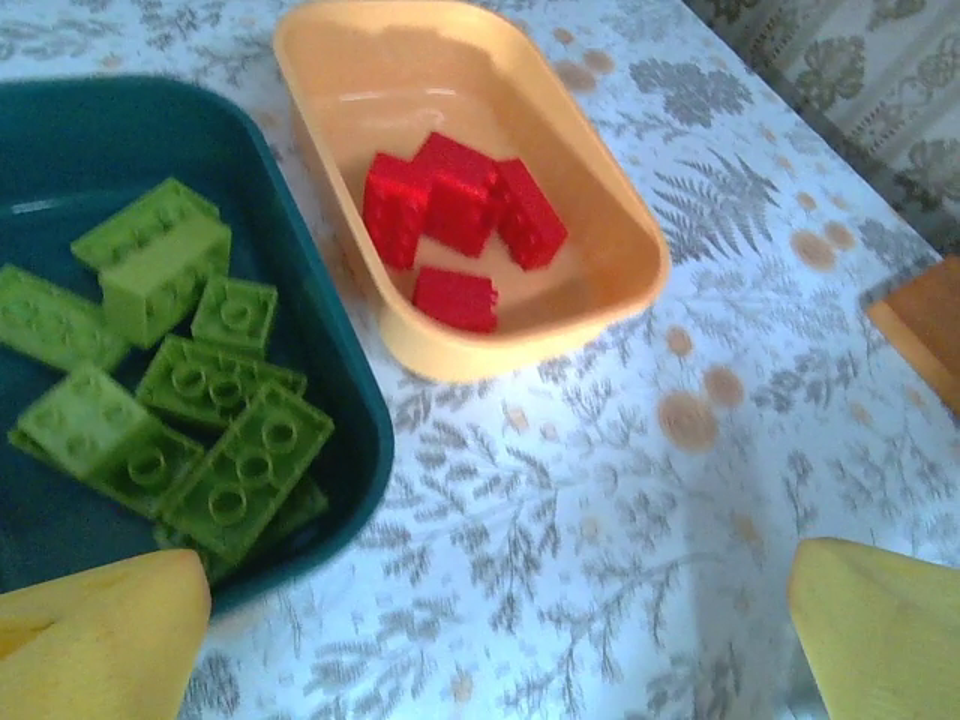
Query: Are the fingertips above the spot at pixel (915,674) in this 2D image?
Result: yes
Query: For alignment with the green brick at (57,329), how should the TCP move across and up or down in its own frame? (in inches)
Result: 7.6 in left and 1.1 in down
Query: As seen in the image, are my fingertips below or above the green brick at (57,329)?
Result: below
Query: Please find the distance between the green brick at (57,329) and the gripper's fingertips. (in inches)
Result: about 10.1 in
